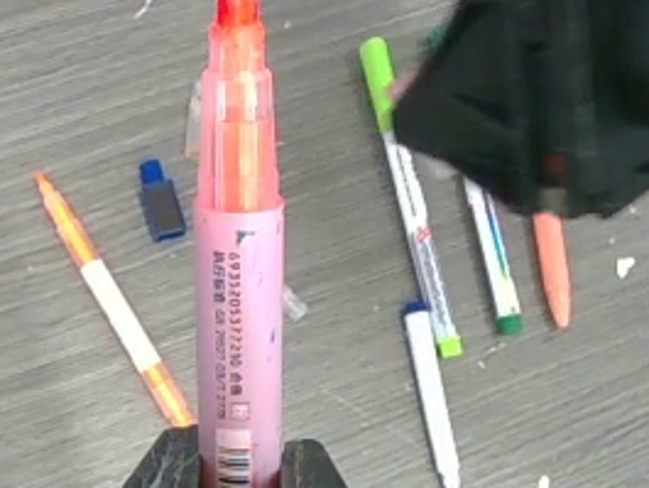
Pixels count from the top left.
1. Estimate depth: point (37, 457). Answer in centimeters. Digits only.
36
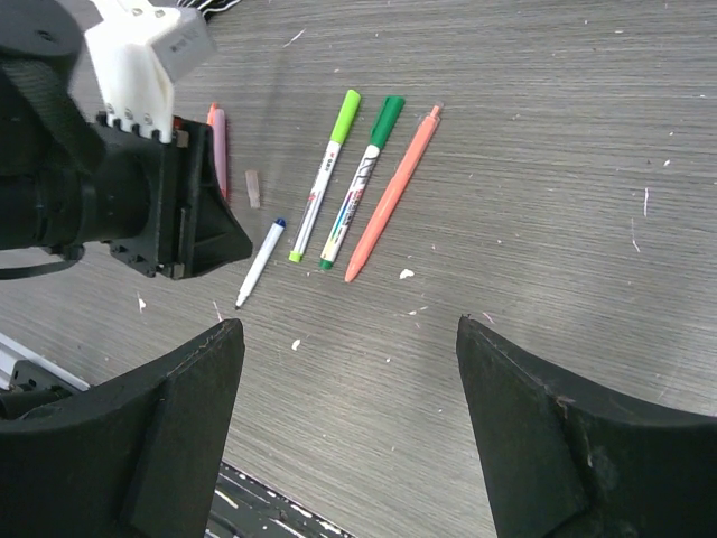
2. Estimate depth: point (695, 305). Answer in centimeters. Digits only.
24
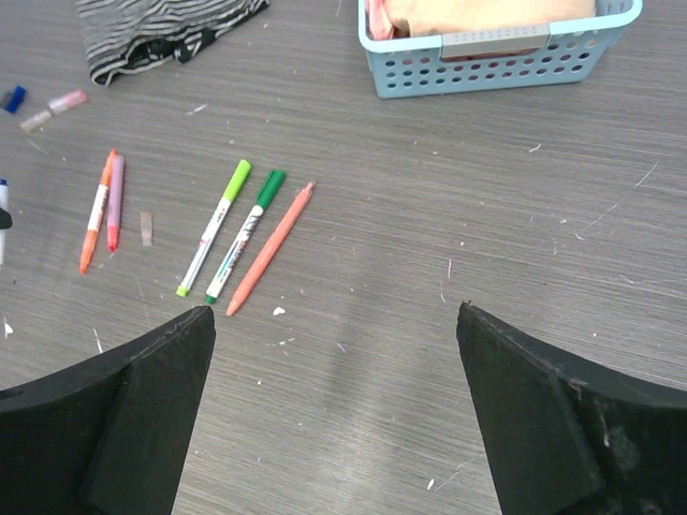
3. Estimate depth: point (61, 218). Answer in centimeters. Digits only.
44
